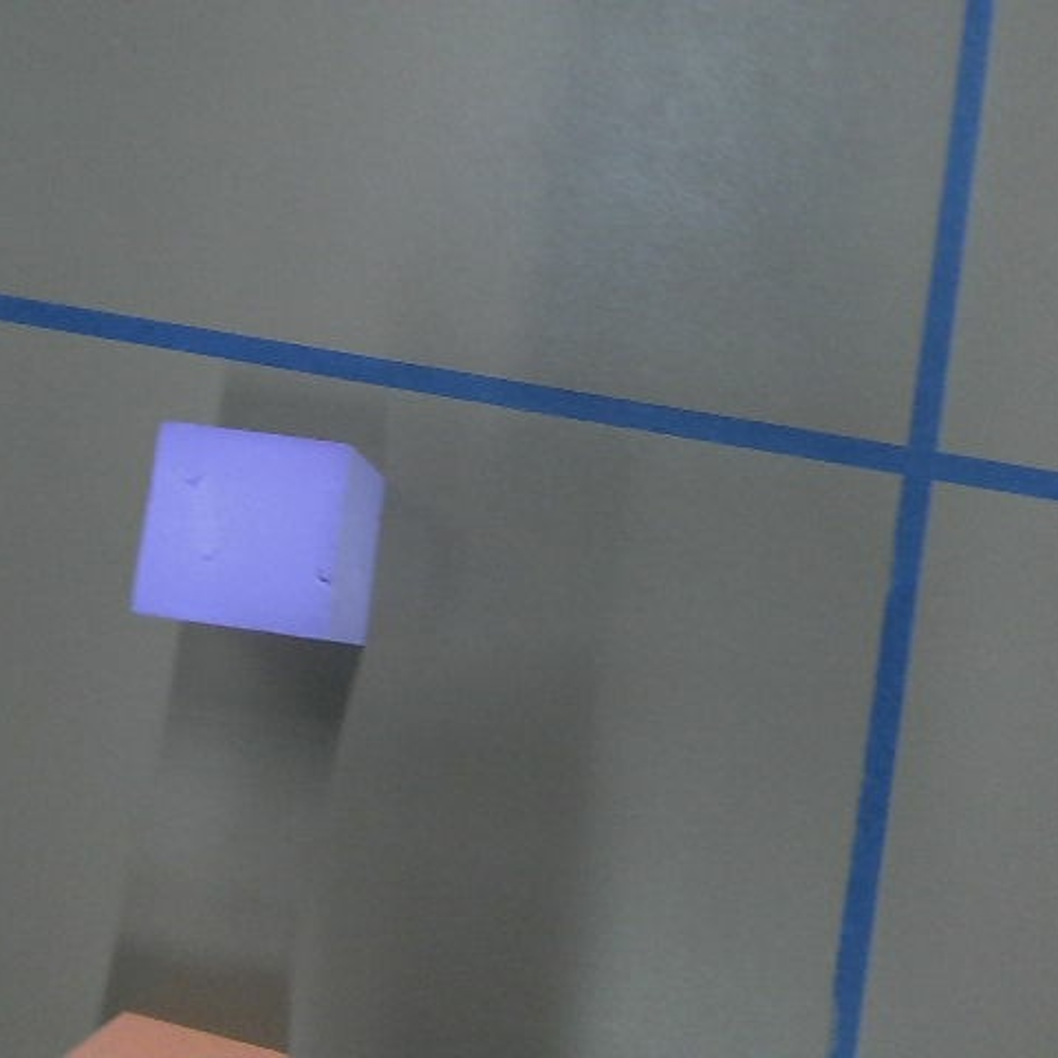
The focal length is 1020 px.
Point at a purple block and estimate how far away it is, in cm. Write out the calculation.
Location: (263, 519)
Opposite edges: (247, 627), (274, 435)
Size in the image = √((274 - 247)² + (627 - 435)²) = 194 px
Real size ≈ 5.9 cm
Distance from the camera = focal length × real size / size in the image = 1020 × 5.9 / 194 = 31.0 cm
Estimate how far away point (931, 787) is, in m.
0.34
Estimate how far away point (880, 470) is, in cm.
35.6
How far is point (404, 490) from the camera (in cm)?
37.0
